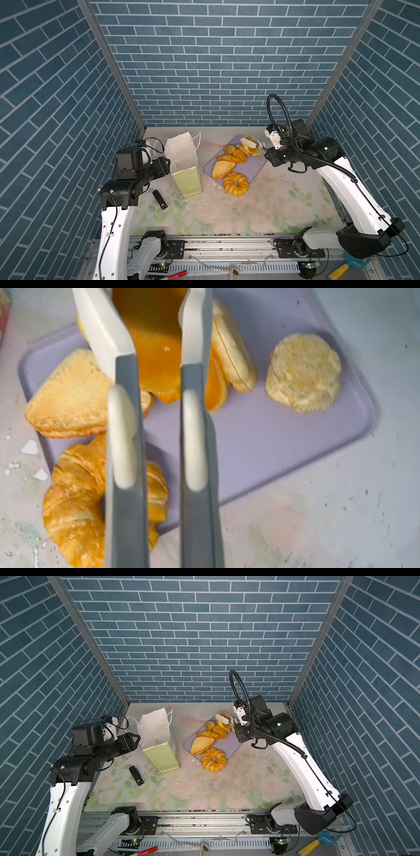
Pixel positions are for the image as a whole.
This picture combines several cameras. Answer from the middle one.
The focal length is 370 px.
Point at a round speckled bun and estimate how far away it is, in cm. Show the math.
Position in the image: (302, 381)
Endpoints: (303, 333), (303, 412)
Apparent span = 412 - 333 = 79 px
True span: about 8.5 cm
Distance from the camera = focal length * true span / apparent span = 370 * 8.5 / 79 = 39.8 cm
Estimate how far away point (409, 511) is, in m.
0.421
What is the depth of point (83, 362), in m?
0.425
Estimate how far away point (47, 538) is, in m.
0.429
